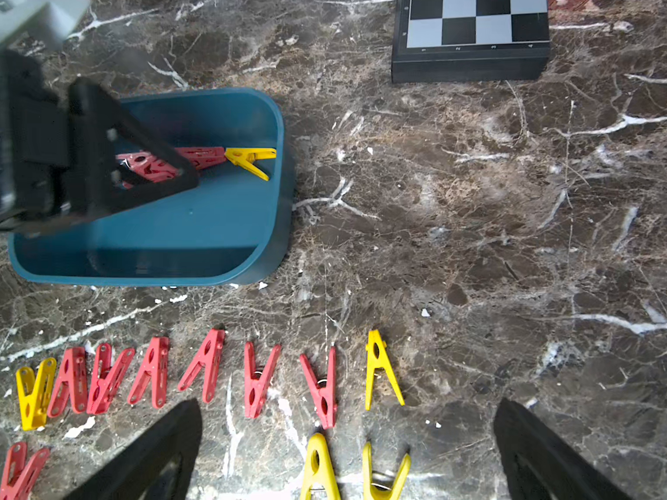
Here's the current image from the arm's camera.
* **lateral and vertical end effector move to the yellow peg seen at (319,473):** 2 centimeters left, 15 centimeters down
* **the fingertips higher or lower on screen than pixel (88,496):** higher
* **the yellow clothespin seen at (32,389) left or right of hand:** left
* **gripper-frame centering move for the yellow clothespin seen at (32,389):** 30 centimeters left, 16 centimeters down
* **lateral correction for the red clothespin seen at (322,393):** left
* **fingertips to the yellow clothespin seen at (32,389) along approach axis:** 13 centimeters
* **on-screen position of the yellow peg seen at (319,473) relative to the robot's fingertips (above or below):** below
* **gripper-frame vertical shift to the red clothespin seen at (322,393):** 12 centimeters down
